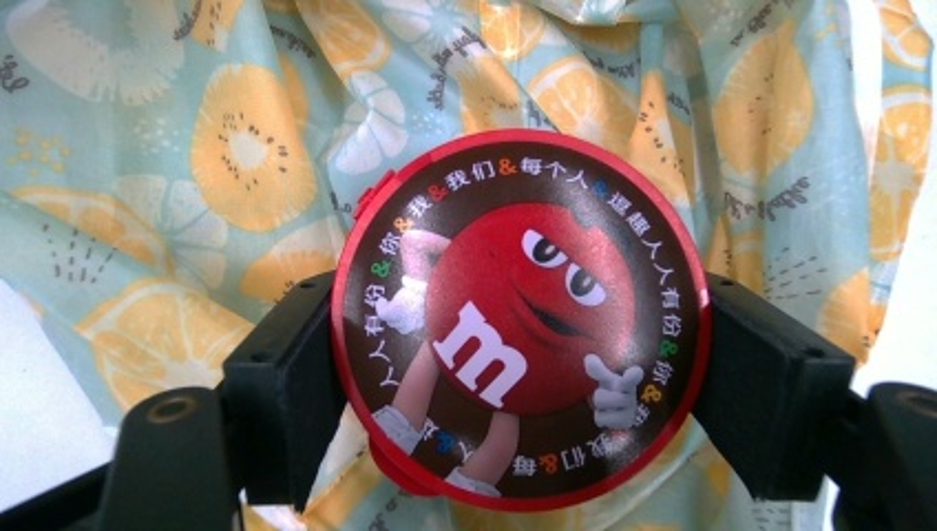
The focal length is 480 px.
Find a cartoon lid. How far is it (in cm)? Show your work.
Position in the image: (522, 302)
Endpoints: (334, 320), (708, 320)
Size in pixels = 708 - 334 = 374 px
Actual size ≈ 6.4 cm
Distance = focal length · actual size / size in pixels = 480 · 6.4 / 374 = 8.2 cm
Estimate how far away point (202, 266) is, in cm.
14.6
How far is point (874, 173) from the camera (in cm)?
15.1
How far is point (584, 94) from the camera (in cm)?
16.9
